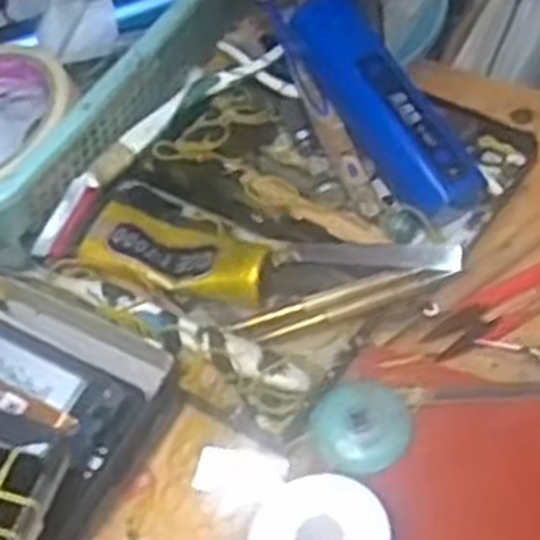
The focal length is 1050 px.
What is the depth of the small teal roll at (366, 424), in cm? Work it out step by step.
Edges: (307, 429), (414, 429)
True size ≈ 4.7 cm
Apparent size = 414 - 307 = 107 px
Distance from the camera = focal length * true size / apparent size = 1050 * 4.7 / 107 = 46.1 cm
